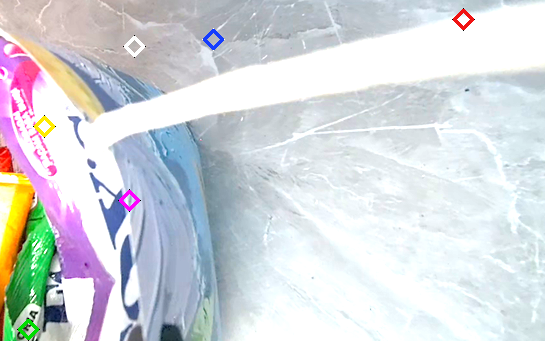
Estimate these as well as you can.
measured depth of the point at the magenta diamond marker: 11.6 centimetres
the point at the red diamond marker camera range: 33.8 centimetres
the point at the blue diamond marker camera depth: 35.2 centimetres
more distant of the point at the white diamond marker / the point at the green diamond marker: the point at the white diamond marker
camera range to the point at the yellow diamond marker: 10.8 centimetres
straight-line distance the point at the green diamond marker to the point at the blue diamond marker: 25.2 centimetres
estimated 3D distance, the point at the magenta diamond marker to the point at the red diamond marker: 29.8 centimetres
